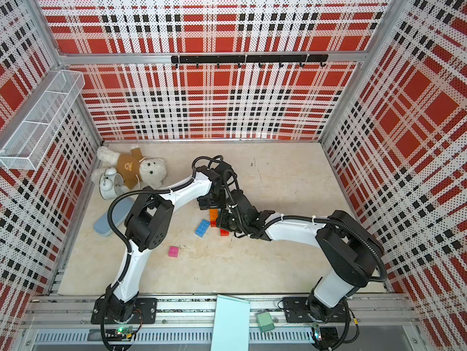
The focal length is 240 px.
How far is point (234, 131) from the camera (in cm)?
127.0
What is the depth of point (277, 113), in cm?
116.8
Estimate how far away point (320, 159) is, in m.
1.18
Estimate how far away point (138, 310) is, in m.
0.74
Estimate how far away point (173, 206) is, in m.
0.55
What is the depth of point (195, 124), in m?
1.23
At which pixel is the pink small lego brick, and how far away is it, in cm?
(173, 250), 86.2 cm
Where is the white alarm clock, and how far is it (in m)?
(111, 185), 0.928 m
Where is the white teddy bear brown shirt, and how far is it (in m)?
(137, 171), 1.029 m
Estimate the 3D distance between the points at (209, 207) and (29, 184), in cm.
60.7
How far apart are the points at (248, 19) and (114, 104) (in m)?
0.68
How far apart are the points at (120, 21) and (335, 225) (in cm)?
90.9
